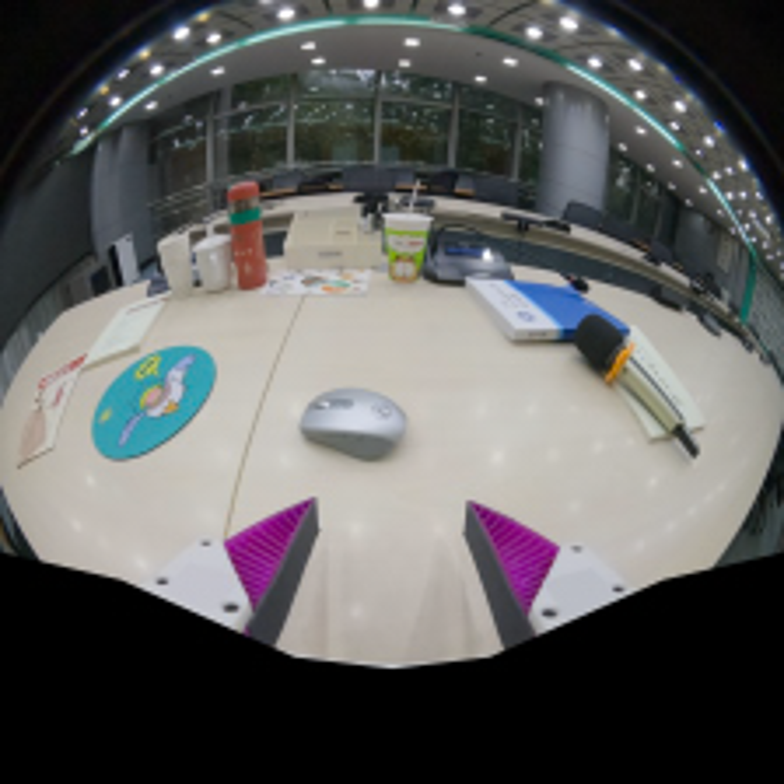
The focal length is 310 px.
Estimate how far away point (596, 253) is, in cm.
159.0
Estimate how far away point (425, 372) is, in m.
0.368
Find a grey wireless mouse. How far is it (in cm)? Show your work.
Pixel: (358, 421)
Edge pixels: (344, 448), (366, 389)
Size in the image = √((366 - 344)² + (448 - 389)²) = 63 px
True size ≈ 5.7 cm
Depth = focal length · true size / size in the image = 310 · 5.7 / 63 = 28.0 cm
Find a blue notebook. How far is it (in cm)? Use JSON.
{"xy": [523, 313], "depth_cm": 45.6}
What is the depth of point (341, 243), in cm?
61.6
